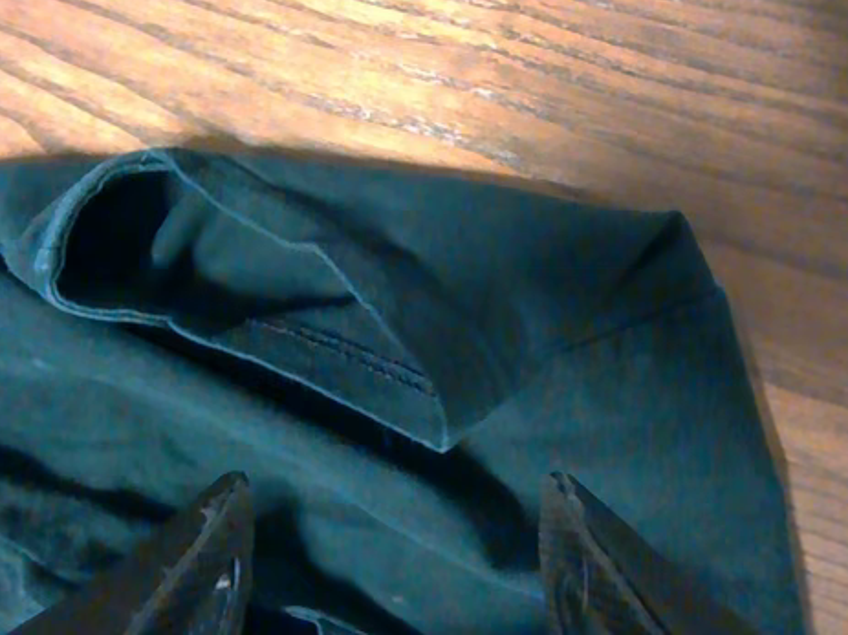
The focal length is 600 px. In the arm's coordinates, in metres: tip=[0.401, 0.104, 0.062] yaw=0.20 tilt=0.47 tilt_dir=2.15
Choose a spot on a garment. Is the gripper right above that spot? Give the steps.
Garment: at (140, 322)
Spot straight below the gripper: (437, 446)
Offset right in the image ~ -0.077 m
Offset up in the image ~ 0.029 m
Image right, in the arm's axes = (cos(yaw), sin(yaw)) = (cos(0.20), sin(0.20)) = (0.980, 0.199)
Image up, in the arm's axes = (-sin(yaw), cos(yaw)) = (-0.199, 0.980)
Move = offset right * image right + offset up * image up = -0.077 * (0.980, 0.199) + 0.029 * (-0.199, 0.980) = (-0.081, 0.013) m
Goal = tip + move = (0.401, 0.104) + (-0.081, 0.013) = (0.320, 0.117) m
Distance to move = sqrt((-0.081)**2 + 0.013**2) = 0.082 m
Lined up (within 0.02 m)? 0.082 >= 0.02, so no
